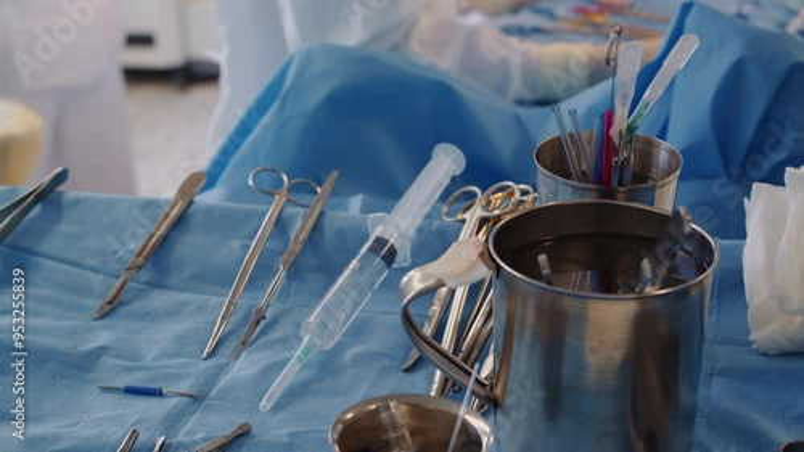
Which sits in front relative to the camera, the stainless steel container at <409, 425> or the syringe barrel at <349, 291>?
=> The stainless steel container is nearer.
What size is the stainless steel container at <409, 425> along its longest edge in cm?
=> It measures roughly 8.3 centimetres.
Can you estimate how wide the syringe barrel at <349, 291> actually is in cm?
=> Probably around 2.2 centimetres.
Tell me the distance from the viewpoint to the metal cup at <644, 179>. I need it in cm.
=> Somewhere near 92.7 centimetres.
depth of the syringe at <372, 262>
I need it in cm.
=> I'd estimate 97.1 centimetres.
